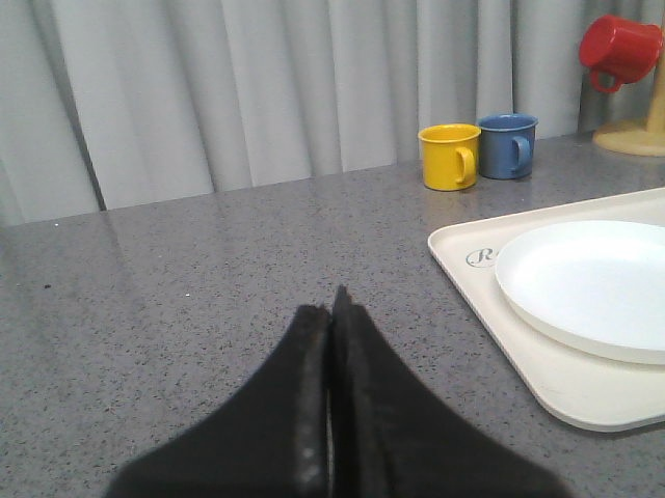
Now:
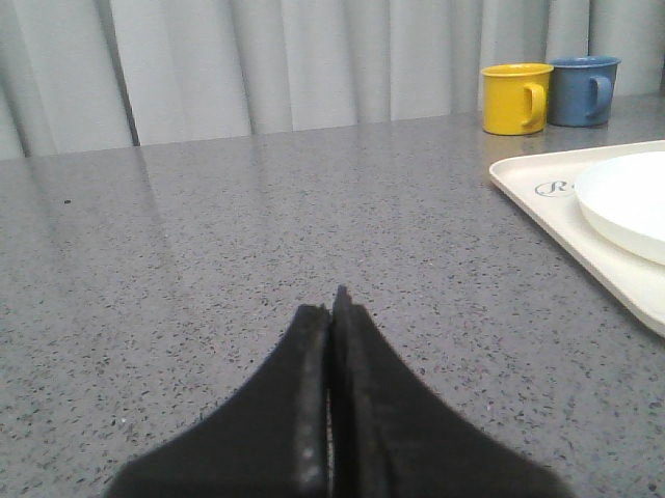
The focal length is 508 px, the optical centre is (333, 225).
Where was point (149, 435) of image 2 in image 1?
out of view
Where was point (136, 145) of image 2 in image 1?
[103, 210]
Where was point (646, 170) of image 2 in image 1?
[555, 241]
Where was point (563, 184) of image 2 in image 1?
[489, 251]
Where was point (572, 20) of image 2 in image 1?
[497, 76]
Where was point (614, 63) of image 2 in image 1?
[532, 125]
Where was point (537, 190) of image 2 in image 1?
[468, 260]
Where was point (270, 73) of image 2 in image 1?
[228, 134]
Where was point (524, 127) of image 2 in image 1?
[458, 184]
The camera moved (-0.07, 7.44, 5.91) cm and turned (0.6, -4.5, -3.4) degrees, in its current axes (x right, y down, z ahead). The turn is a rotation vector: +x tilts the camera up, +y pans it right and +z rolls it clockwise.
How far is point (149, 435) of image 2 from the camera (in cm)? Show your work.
In image 1: out of view, so can't triangulate
Depth: about 21.2 cm
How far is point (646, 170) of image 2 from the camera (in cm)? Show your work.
In image 1: (555, 241)
Lens distortion: small
Corrected for the turn = (555, 241) rotated by (-0.6, 4.5, 3.4) degrees = (603, 262)
Disparity in y = 262 - 170 = 92 px
Pixels from centre = 262 - 225 = 37 px
Depth = (focal length * move down - pixels from centre * move ahead) / disparity = (508 * 7.44 - 37 * 5.91) / 92 = (3779.52 - 218.67) / 92 = 3560.85 / 92 = 38.7 cm
